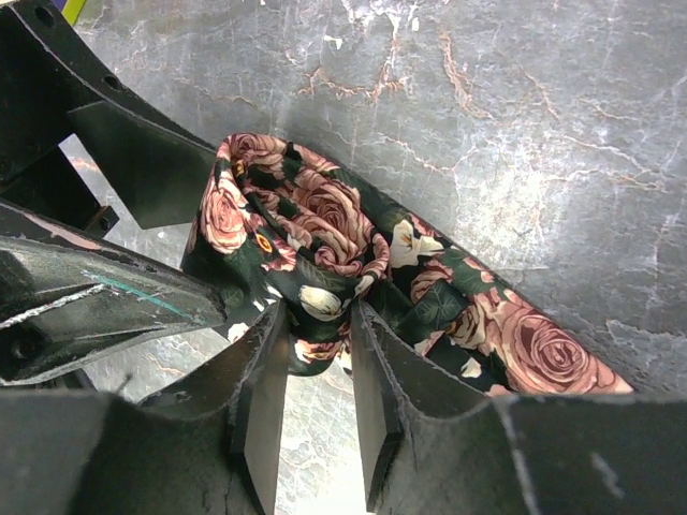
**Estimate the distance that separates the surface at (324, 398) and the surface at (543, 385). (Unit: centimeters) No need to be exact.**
approx. 9 cm

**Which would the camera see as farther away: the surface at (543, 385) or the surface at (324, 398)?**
the surface at (324, 398)

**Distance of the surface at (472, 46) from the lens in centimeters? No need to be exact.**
approx. 14 cm

